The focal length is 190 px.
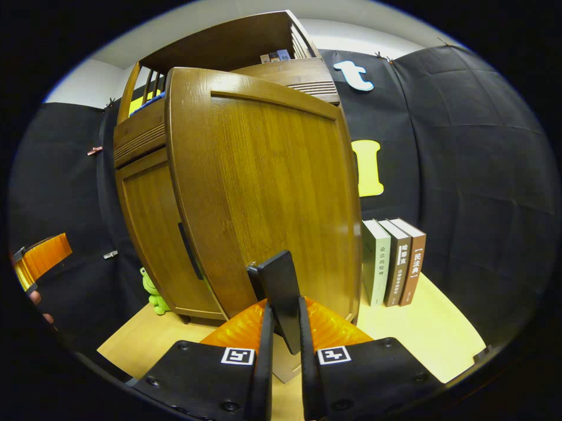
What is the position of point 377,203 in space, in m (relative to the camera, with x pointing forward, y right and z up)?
(0.878, 0.497, 0.042)

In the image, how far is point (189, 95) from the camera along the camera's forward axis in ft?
0.30

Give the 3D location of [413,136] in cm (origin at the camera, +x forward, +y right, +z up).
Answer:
(79.0, 74.7, 48.4)

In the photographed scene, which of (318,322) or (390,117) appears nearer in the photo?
(318,322)

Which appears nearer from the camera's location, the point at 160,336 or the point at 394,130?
the point at 160,336

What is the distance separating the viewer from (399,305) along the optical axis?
429mm

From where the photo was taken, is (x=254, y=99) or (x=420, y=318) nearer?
(x=254, y=99)

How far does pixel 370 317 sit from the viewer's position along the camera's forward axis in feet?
1.40

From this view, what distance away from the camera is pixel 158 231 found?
0.37m

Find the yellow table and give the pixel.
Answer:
[435, 340]

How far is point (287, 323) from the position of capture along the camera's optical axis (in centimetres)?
11.9

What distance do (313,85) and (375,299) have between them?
0.65 meters

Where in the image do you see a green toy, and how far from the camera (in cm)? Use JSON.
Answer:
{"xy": [157, 295], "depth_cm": 54.5}

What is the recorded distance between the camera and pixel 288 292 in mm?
126

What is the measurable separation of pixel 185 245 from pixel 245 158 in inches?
11.94

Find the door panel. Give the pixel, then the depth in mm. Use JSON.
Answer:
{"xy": [264, 193], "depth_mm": 152}

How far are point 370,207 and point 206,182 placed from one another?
3.027ft

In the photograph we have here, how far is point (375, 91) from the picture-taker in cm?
73.7

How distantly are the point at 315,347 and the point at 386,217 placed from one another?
1.00 m

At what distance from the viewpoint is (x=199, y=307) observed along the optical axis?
430 mm
